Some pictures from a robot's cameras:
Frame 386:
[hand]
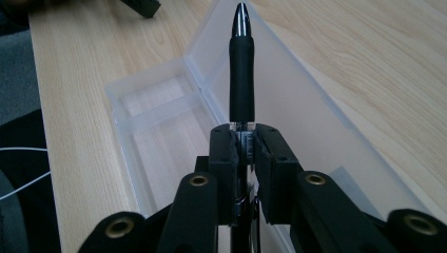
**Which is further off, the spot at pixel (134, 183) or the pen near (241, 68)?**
The spot at pixel (134, 183)

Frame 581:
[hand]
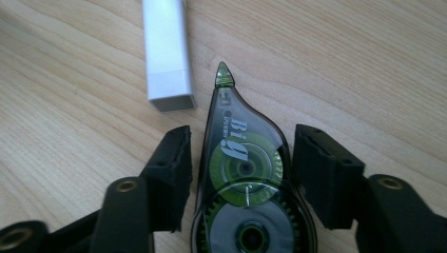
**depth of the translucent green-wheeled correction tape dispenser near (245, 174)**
9.4 cm

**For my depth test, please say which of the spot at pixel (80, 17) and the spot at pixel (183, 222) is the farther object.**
The spot at pixel (80, 17)

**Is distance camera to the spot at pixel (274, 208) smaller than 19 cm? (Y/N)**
Y

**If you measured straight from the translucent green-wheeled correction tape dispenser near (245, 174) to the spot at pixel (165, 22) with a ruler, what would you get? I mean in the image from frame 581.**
7.8 cm

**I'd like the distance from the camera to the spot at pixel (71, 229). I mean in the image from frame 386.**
15.8 cm

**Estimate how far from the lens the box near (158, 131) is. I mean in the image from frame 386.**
19.0 cm

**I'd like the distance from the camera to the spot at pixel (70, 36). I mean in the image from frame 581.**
13.0 cm

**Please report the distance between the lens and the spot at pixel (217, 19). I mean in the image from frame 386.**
25.3 cm

